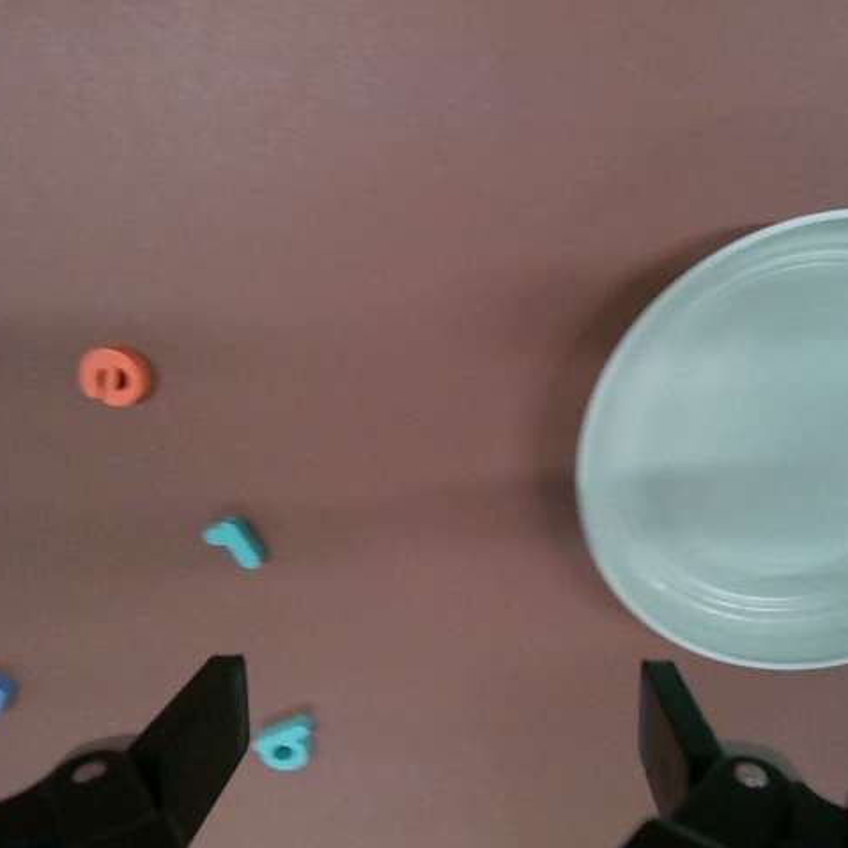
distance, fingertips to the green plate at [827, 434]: 20.6 centimetres
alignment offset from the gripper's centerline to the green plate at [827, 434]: 15.3 centimetres right, 4.2 centimetres up
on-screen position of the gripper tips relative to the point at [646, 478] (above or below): below
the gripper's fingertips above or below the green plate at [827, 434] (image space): below
